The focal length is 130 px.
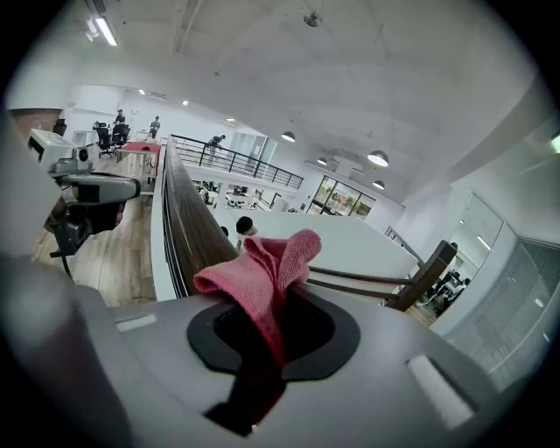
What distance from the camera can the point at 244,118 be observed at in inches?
158.05

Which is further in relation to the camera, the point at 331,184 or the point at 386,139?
the point at 331,184

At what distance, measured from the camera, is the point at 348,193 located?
249.55 inches

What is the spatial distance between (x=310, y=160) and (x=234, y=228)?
6.064 m

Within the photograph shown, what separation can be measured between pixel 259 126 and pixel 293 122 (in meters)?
1.352

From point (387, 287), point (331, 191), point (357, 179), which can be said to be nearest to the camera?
point (387, 287)

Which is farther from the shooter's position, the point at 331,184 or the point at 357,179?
the point at 331,184

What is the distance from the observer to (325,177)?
23.545ft

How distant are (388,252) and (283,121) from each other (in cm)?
533.7

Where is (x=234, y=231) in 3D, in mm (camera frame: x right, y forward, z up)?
(-969, 2741, -272)

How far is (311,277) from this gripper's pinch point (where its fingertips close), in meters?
1.583

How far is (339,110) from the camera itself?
2.872 meters

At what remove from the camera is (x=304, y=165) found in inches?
288.65

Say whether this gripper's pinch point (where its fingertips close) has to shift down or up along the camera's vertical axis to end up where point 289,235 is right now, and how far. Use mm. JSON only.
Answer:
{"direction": "down", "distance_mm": 176}

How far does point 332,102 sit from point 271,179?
4475 mm

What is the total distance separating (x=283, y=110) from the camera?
150.06 inches

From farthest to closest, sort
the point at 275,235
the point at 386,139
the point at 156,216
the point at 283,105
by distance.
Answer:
the point at 283,105, the point at 386,139, the point at 275,235, the point at 156,216

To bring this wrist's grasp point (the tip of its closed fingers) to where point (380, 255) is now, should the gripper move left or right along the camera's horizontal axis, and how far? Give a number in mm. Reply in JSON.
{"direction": "right", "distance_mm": 955}

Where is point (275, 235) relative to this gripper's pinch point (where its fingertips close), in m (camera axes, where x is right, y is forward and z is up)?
(-0.050, 1.822, -0.198)

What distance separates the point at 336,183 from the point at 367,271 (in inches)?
260.97

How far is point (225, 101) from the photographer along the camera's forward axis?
3.123 metres

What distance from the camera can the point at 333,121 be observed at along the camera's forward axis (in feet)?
11.322

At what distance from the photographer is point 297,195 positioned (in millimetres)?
8035

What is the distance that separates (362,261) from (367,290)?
30.4cm

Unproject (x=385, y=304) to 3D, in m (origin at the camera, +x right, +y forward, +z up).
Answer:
(1.048, 0.943, -0.849)

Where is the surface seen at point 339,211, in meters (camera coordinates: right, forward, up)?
(3.266, 6.660, 0.405)

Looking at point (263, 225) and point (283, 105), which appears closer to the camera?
point (263, 225)
